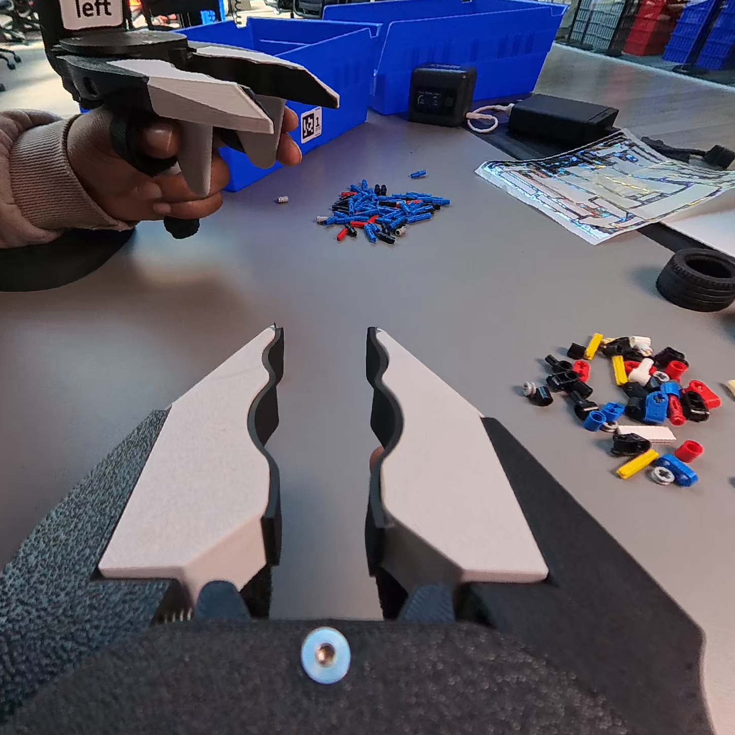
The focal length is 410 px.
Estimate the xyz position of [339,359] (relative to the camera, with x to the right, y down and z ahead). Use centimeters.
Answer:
(-1.8, -0.5, 24.6)

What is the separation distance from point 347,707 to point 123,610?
0.03m

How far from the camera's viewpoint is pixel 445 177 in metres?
0.44

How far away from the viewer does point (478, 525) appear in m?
0.07

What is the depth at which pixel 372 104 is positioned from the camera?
589mm

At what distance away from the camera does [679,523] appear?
186 mm

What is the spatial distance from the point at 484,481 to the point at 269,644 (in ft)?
0.15

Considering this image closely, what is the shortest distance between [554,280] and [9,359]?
367 millimetres

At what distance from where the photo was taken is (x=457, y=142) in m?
0.51

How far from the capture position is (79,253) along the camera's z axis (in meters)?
0.29

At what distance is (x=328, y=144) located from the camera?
1.652ft

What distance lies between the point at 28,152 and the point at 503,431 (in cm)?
34.5

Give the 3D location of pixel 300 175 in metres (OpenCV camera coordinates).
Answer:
(-0.075, -0.208, 0.436)

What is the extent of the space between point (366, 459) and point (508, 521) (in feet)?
0.43

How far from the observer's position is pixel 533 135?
0.53 m

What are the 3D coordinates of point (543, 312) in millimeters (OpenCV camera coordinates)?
(114, -36, 283)

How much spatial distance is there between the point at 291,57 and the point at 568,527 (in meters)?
0.46

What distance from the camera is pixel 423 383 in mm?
106
